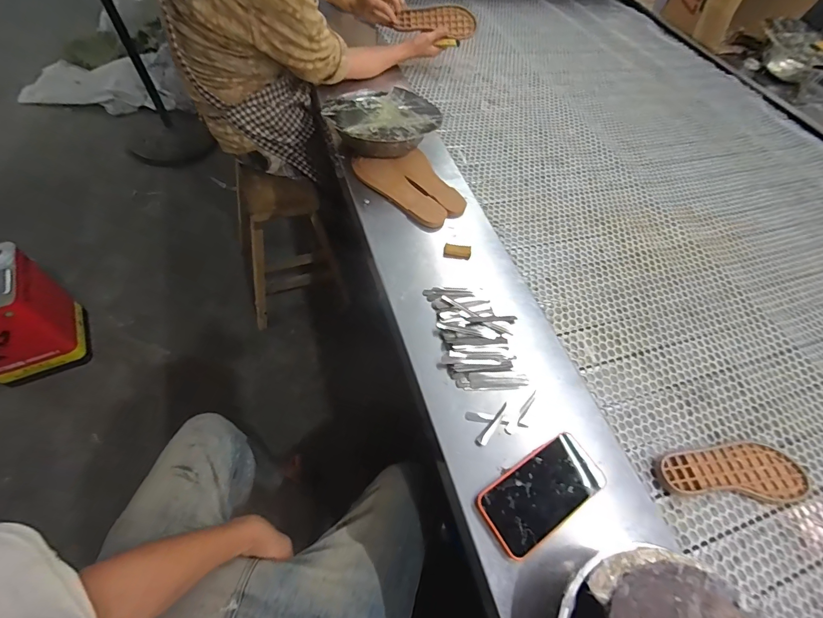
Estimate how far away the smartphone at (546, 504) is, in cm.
47.5
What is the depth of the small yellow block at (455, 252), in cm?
68.0
